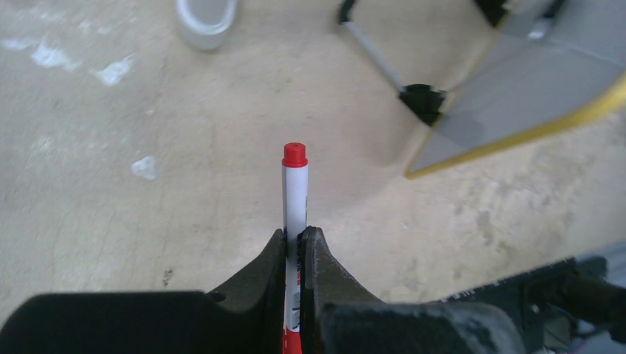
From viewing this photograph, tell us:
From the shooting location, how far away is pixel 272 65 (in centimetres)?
26.6

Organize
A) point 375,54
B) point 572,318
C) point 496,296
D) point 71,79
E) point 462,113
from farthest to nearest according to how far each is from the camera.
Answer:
point 572,318, point 496,296, point 375,54, point 462,113, point 71,79

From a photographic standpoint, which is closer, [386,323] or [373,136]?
[386,323]

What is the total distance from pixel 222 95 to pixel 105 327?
0.795ft

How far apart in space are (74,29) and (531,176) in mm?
506

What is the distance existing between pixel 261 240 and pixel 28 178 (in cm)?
16.8

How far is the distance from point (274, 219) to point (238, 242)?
0.117 ft

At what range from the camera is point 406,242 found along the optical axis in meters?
0.34

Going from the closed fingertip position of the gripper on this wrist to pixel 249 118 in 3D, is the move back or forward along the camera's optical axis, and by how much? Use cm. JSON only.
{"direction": "forward", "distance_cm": 11.5}

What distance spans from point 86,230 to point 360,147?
23.4 centimetres

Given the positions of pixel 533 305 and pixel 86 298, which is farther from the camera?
pixel 533 305

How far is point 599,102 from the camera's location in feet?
0.38

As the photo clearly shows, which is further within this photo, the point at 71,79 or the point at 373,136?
the point at 373,136

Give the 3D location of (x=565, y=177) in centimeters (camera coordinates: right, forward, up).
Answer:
(35.6, 45.2, 0.4)

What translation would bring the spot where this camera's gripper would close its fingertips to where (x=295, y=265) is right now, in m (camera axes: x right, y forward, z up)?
(-0.001, -0.028, -0.008)

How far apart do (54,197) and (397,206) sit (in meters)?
0.29

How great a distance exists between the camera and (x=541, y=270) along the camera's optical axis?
44.2cm

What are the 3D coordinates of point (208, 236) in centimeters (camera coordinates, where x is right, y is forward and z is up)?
(-8.9, 25.9, -4.6)

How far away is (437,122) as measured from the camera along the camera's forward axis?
31.9cm

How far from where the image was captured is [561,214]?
1.495ft

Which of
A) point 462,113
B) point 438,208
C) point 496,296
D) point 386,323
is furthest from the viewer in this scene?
point 496,296

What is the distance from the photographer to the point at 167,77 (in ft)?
0.77

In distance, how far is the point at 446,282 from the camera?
0.37 meters

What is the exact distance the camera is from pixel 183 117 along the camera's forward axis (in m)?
0.24

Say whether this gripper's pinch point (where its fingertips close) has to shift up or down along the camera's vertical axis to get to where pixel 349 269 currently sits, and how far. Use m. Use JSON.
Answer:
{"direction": "down", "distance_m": 0.065}

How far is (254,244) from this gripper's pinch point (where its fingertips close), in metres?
0.14

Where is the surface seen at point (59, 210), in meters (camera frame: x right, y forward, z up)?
(-0.179, 0.217, -0.021)
